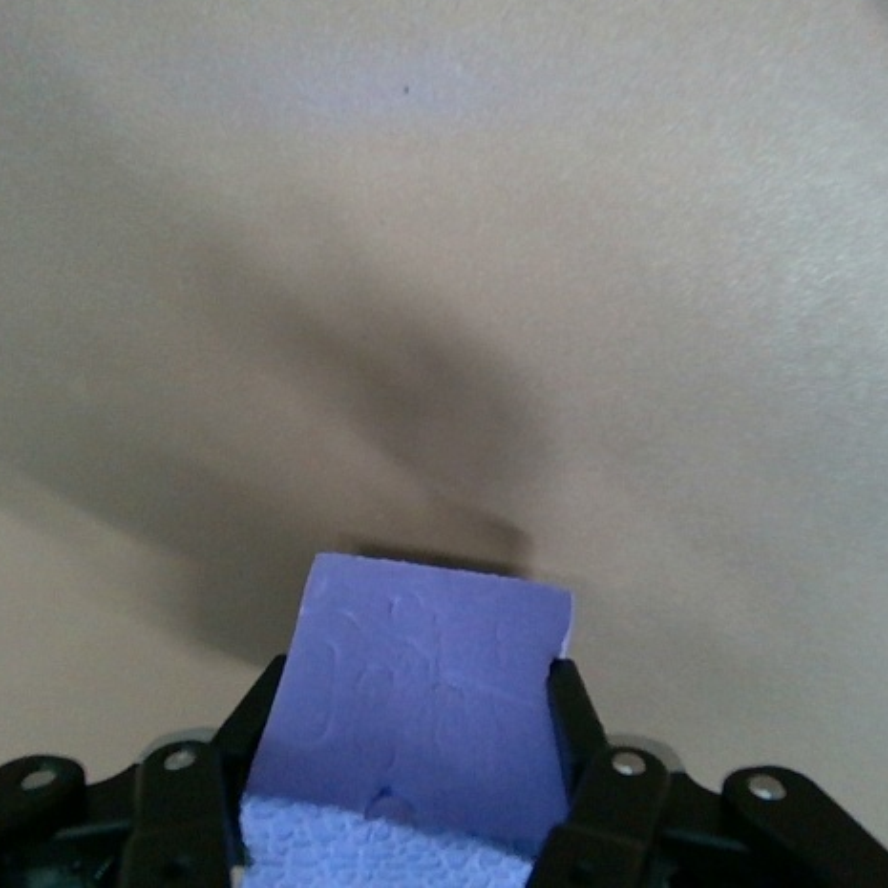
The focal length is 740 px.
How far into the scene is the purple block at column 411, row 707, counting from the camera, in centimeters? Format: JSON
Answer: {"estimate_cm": 13.3}
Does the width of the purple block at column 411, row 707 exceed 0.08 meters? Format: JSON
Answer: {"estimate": false}
